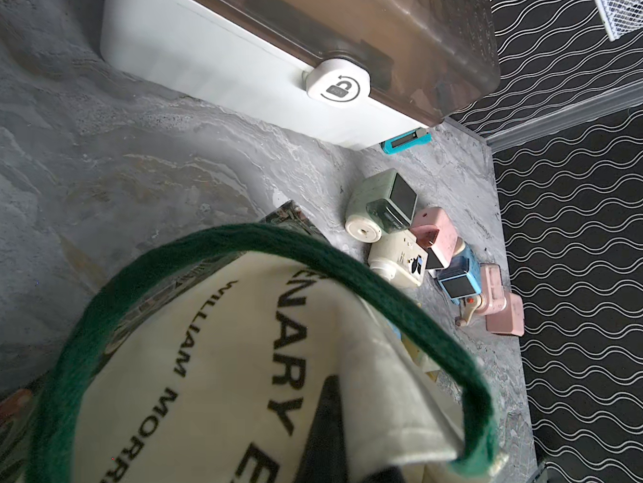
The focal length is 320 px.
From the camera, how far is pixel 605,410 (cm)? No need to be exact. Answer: Looks like 64 cm.
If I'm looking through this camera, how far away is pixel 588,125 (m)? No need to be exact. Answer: 0.68 m, roughly.
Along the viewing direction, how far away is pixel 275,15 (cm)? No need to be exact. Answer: It's about 20 cm away.
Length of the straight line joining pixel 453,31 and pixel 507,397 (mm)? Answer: Around 700 mm.
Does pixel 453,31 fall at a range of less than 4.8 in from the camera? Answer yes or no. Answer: no
